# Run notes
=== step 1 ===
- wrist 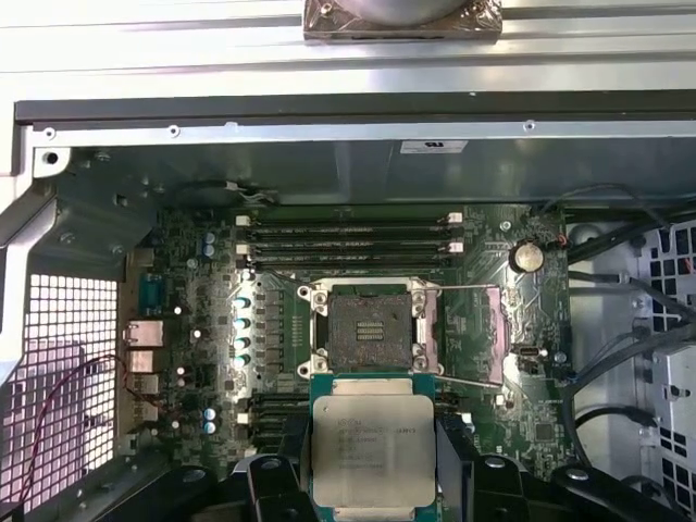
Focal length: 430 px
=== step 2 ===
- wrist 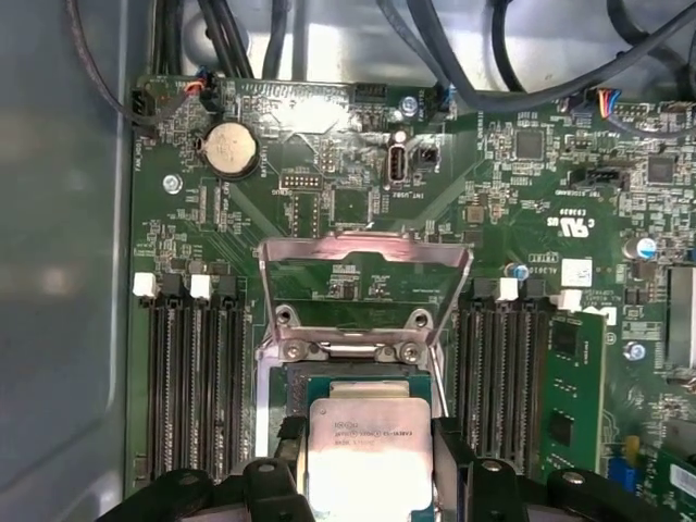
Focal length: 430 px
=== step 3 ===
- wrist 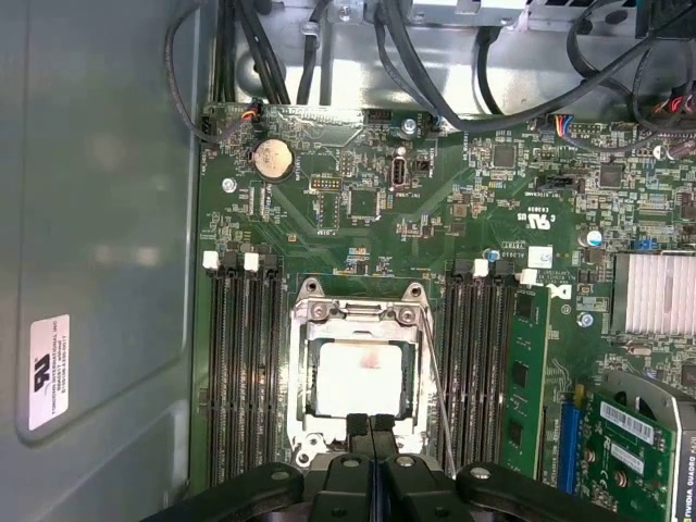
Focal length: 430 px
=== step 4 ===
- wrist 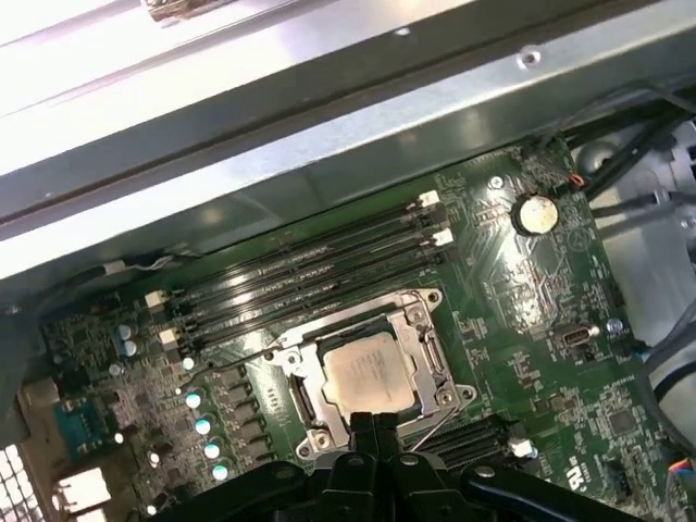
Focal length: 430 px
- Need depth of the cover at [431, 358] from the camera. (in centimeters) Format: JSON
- {"result_cm": 22.8}
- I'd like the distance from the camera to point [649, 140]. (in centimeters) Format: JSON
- {"result_cm": 23.5}
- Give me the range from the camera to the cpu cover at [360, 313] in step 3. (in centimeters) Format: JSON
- {"result_cm": 22.7}
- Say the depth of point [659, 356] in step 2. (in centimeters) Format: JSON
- {"result_cm": 18.3}
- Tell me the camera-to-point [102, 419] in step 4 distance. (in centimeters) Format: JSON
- {"result_cm": 23.6}
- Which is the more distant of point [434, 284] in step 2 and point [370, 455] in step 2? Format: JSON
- {"result": "point [434, 284] in step 2"}
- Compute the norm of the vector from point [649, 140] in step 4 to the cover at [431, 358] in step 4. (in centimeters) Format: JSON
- {"result_cm": 17.0}
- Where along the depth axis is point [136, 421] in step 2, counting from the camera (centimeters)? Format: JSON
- {"result_cm": 17.2}
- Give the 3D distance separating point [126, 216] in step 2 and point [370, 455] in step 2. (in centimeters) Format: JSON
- {"result_cm": 13.0}
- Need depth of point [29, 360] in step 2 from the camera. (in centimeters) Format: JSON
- {"result_cm": 12.0}
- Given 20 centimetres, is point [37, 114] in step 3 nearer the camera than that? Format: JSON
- {"result": true}
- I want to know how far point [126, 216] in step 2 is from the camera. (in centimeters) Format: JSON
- {"result_cm": 17.2}
